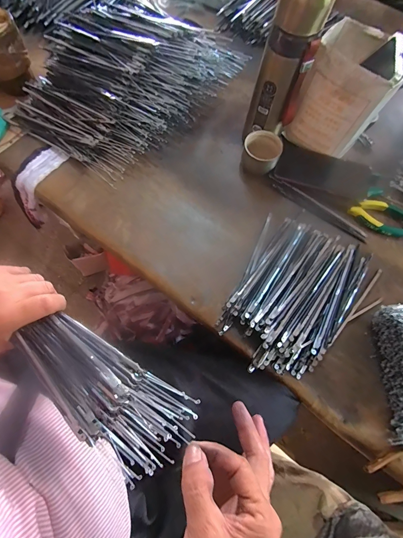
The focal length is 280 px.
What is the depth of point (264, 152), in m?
0.464
